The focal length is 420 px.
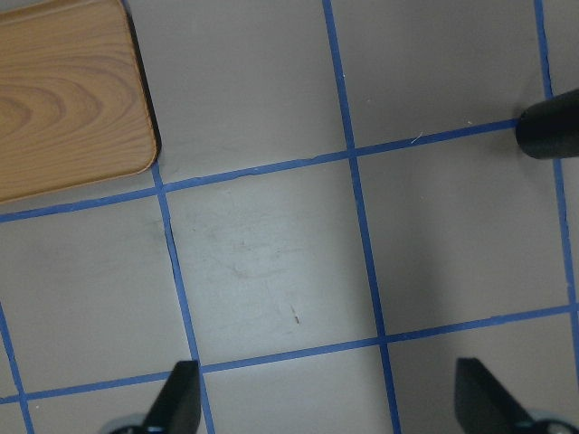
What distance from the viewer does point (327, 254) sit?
52.4cm

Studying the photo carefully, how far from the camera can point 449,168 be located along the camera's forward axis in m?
0.51

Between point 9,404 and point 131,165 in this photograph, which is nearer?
point 131,165

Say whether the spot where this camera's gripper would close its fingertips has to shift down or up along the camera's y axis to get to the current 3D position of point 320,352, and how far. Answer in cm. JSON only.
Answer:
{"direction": "down", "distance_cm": 11.6}

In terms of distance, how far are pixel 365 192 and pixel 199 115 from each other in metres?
0.22

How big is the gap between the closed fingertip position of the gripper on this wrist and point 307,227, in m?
0.36

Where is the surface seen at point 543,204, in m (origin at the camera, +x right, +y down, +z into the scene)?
(0.305, -0.014, 0.510)

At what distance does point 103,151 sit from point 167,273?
0.17 metres

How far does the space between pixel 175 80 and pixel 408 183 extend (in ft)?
1.02

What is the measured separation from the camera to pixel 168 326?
54.0 cm

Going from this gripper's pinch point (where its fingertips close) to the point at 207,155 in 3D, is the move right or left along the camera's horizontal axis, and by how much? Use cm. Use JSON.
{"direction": "left", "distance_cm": 11.8}

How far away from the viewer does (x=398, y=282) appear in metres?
0.53

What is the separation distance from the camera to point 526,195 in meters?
0.51

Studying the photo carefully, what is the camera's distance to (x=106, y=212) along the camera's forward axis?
527 mm

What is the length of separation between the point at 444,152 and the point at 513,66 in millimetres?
127

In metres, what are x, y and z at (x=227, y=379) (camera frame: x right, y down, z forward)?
(-0.086, 0.213, 0.545)

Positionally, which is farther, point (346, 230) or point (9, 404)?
point (9, 404)

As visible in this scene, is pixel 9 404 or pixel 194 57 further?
pixel 9 404

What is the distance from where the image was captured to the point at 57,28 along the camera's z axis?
50.2cm

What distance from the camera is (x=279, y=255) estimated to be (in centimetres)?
52.6

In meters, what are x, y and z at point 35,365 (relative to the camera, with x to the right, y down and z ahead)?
(-0.341, 0.198, 0.551)

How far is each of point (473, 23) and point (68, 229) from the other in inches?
21.86

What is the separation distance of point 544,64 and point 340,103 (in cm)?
24.4

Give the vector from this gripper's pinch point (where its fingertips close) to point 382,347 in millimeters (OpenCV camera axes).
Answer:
(102, 110, 374)

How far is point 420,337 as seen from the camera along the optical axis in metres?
0.53
